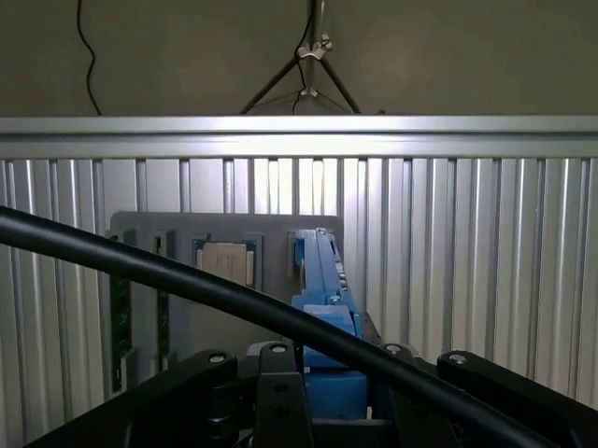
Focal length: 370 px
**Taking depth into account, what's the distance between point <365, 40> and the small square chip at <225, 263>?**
108.2cm

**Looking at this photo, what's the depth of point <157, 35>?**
115.5cm

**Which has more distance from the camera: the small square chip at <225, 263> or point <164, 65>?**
point <164, 65>

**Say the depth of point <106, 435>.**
7.1cm

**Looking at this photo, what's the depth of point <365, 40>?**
115.3cm

